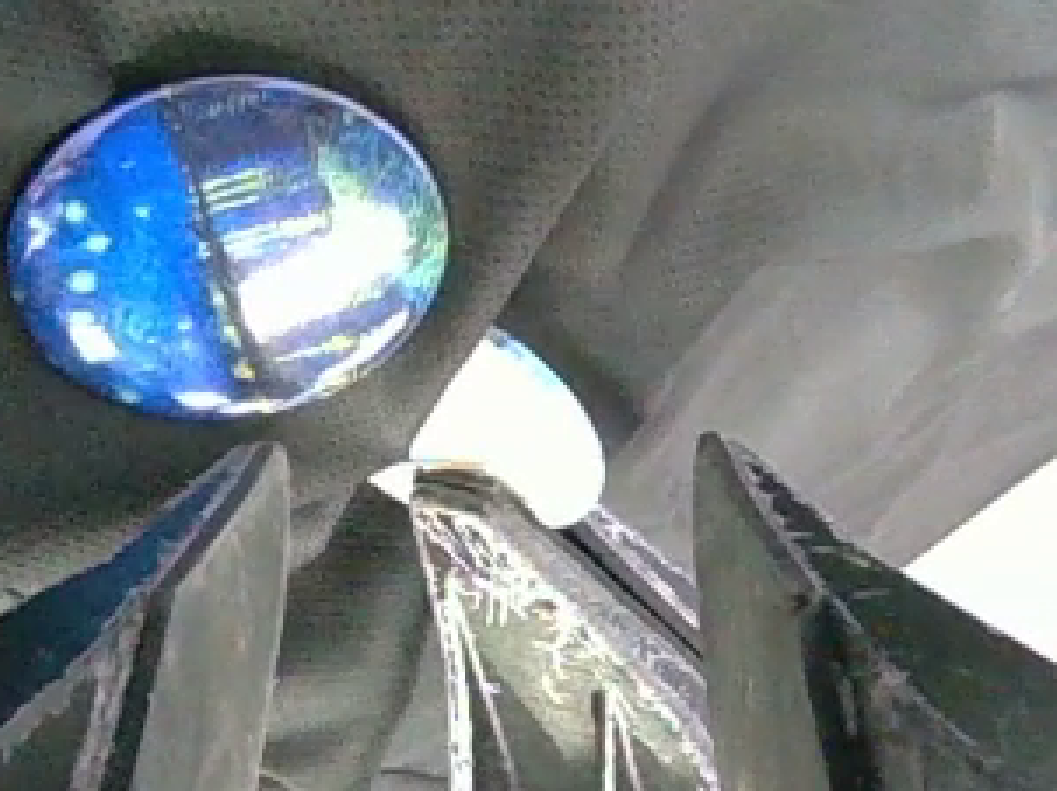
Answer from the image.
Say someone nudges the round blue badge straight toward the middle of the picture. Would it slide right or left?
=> right
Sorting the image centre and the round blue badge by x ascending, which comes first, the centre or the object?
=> the object
